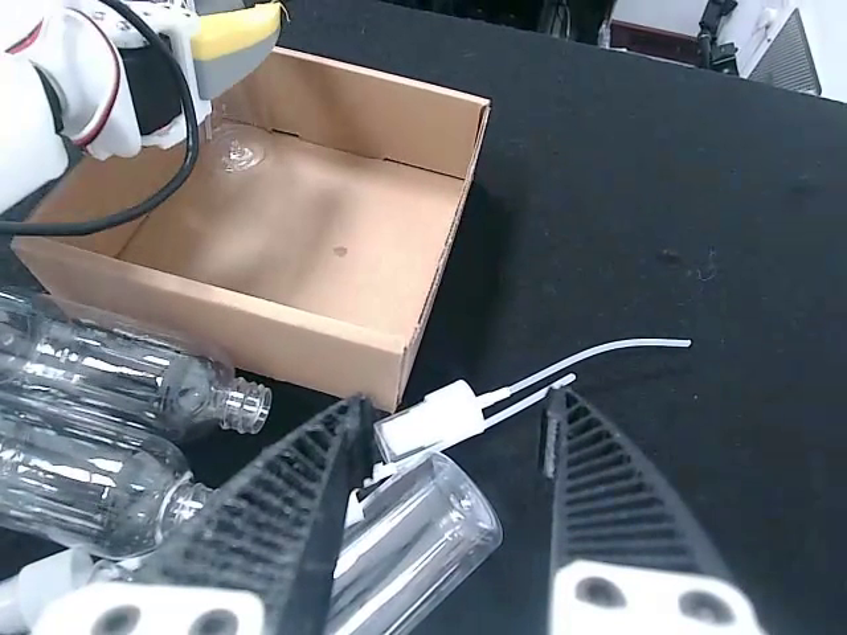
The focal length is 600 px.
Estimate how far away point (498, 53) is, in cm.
37.9
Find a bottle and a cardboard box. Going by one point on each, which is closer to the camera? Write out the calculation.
Bottle: pixel (151, 380), depth ≈ 22.5 cm
Cardboard box: pixel (301, 261), depth ≈ 28.4 cm
Compare the depths: 22.5 < 28.4
Answer: bottle
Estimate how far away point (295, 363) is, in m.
0.237
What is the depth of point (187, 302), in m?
0.218
